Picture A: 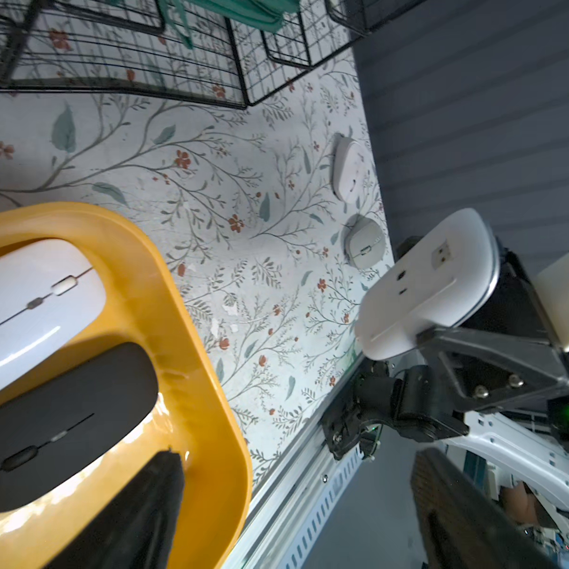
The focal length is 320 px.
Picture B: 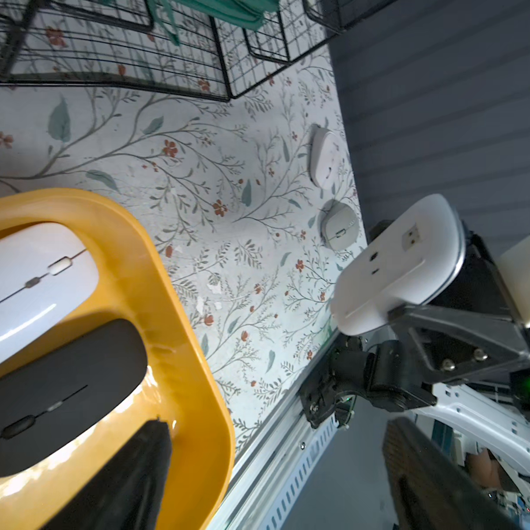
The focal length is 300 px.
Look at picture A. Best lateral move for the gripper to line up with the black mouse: left.
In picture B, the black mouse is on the left.
